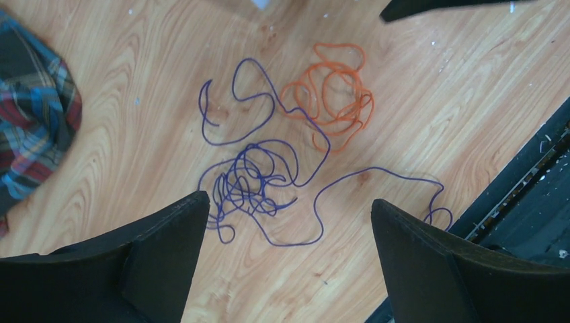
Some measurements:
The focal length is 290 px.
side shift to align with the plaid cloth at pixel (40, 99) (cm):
24 left
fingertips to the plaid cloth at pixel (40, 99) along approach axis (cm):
14
